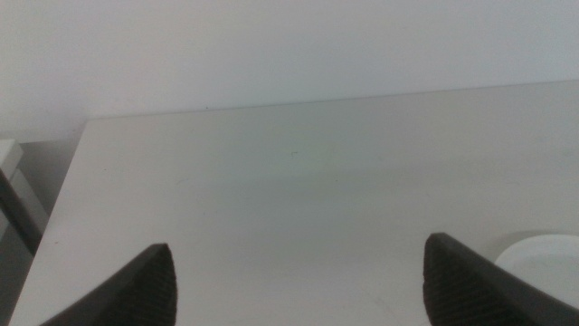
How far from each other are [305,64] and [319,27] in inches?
2.30

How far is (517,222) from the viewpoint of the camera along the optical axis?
0.466 metres

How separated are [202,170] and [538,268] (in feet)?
1.295

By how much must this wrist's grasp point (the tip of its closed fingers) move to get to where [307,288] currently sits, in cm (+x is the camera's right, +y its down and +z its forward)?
(1.4, 9.1, 28.0)

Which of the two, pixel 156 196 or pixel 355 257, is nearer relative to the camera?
pixel 355 257

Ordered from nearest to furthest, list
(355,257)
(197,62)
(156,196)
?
(355,257)
(156,196)
(197,62)

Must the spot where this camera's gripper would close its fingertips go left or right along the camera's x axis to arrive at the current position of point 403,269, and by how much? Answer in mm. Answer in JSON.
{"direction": "right", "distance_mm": 111}

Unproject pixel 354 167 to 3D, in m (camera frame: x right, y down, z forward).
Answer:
(0.085, 0.005, 0.536)

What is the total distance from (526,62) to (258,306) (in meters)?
0.568

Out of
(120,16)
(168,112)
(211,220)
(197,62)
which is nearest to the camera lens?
(211,220)

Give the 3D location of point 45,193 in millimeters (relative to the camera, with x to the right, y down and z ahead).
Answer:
(-420, 52, 712)

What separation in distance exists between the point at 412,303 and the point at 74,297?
32.1 cm

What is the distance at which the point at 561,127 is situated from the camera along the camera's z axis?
0.603m

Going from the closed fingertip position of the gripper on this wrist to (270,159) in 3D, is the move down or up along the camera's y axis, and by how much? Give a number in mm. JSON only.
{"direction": "up", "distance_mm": 36}

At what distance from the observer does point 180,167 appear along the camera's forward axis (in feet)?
1.765

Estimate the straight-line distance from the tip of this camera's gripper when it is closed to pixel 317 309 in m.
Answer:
0.285

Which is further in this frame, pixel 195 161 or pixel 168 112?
pixel 168 112

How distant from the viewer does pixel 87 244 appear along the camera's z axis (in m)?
0.442

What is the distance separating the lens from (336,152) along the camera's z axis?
0.559m

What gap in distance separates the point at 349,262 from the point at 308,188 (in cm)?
11.5

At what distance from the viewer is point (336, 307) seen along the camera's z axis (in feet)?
1.262

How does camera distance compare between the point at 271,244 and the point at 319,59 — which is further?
the point at 319,59

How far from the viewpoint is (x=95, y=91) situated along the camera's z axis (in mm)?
602

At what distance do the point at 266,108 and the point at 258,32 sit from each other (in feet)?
0.390

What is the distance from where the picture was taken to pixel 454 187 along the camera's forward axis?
20.01 inches

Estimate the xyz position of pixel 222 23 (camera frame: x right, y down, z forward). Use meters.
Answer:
(-0.092, -0.192, 0.564)

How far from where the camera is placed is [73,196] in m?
0.496
